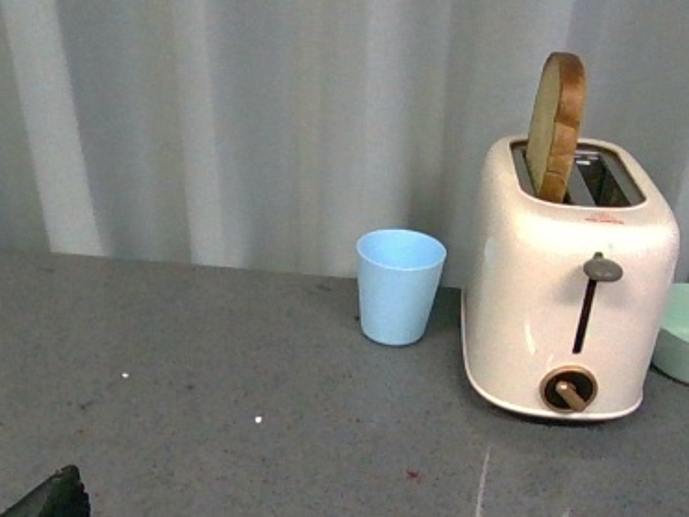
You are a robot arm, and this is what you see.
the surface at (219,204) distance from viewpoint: 0.738 meters
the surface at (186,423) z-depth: 0.539 meters
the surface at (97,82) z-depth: 0.716 meters
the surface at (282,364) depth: 0.618 meters
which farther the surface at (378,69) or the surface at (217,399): The surface at (378,69)
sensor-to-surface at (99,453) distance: 0.504 meters
